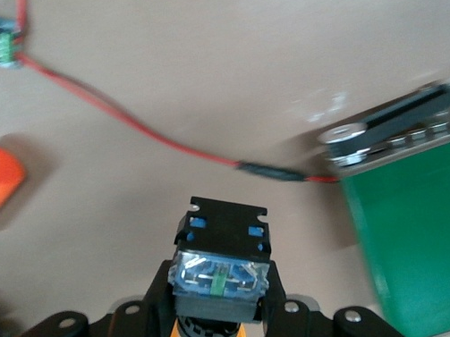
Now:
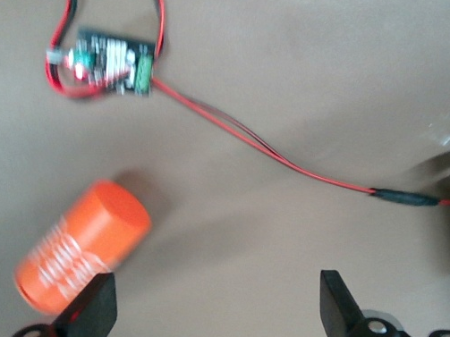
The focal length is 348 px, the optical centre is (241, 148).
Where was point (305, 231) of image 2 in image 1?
[177, 200]
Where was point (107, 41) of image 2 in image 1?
out of view
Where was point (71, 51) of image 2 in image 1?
out of view
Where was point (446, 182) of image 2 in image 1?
[320, 159]
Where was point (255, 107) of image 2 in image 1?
[117, 81]
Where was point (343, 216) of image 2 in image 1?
[213, 188]
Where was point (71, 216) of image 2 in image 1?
out of view
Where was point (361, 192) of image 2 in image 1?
[227, 165]
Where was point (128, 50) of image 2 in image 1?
out of view
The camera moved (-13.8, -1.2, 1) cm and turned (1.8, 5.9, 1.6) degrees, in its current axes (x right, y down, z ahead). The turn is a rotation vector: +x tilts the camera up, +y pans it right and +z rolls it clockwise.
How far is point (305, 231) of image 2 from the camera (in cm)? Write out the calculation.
Same point in image 1: (177, 200)
Lens distortion: small
Without the rotation = (177, 200) rotated by (-1.8, -5.9, -1.6) degrees = (140, 215)
Parallax in x = 140 - 305 = -165 px
Pixels from centre = 140 - 241 = -101 px
Depth = (focal length * move right - pixels from centre * move ahead) / parallax = (348 * (-13.8) - (-101) * 1) / (-165) = (-4802.4 - (-101)) / (-165) = -4701.4 / (-165) = 28.5 cm
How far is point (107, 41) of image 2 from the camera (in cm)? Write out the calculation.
Same point in image 1: out of view, so can't triangulate
Depth: about 22.0 cm
